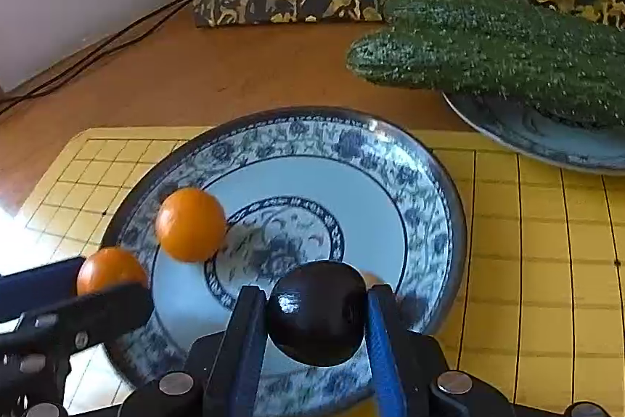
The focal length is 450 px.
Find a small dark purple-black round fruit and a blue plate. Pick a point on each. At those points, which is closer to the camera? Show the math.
Small dark purple-black round fruit: pixel (315, 317), depth ≈ 11.0 cm
Blue plate: pixel (569, 146), depth ≈ 20.7 cm
Compare the depths: 11.0 < 20.7
Closer: small dark purple-black round fruit
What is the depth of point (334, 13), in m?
0.36
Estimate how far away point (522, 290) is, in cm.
17.1
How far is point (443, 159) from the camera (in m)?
0.23
